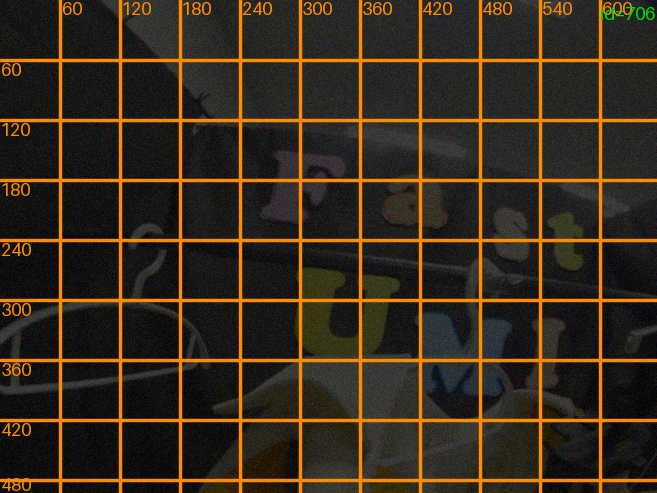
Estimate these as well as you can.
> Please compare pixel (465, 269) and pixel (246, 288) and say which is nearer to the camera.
pixel (465, 269)
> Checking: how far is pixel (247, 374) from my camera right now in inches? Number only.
31.9
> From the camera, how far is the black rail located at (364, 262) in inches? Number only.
11.1
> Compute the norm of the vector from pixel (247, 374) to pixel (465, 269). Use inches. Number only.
29.4
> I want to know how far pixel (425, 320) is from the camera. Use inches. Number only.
33.3
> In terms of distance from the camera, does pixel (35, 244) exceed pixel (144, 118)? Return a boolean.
False
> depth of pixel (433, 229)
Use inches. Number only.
35.7
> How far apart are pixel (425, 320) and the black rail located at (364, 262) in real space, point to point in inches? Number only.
25.6
